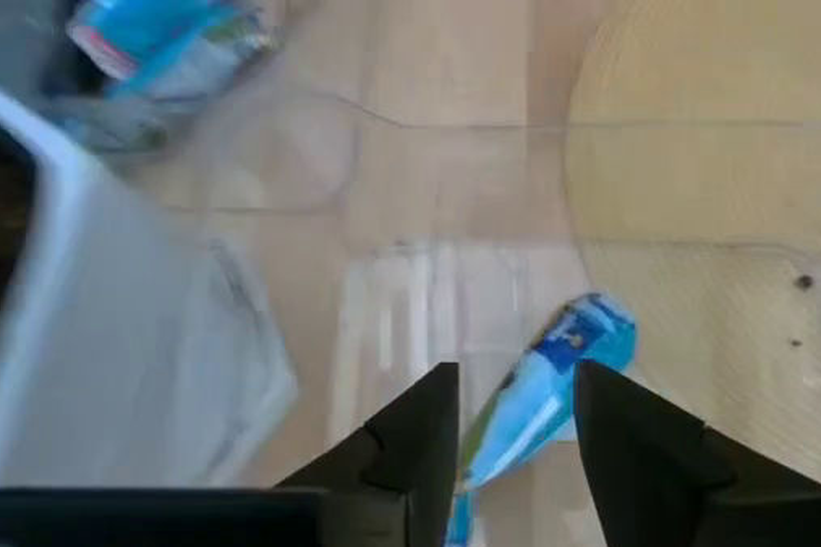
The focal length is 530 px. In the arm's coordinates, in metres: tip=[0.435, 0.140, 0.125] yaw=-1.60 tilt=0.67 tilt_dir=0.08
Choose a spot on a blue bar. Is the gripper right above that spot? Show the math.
Blue bar: at (540, 403)
Where the gripper would land: (520, 425)
Offset right in the picture ≈ 0.008 m
Offset up in the picture ≈ 0.008 m
Picture right, in the arm's axes = (cos(yaw), sin(yaw)) = (cos(-1.60), sin(-1.60)) = (-0.029, -1.000)
Picture up, in the arm's axes = (-sin(yaw), cos(yaw)) = (1.000, -0.029)
Move = offset right × picture right + offset up × picture up = 0.008 × (-0.029, -1.000) + 0.008 × (1.000, -0.029) = (0.008, -0.008) m
Goal = tip + move = (0.435, 0.140) + (0.008, -0.008) = (0.443, 0.132) m
Length of the move = √(0.008² + (-0.008)²) = 0.011 m
Lined up (within 0.02 m)? 0.011 < 0.02, so yes
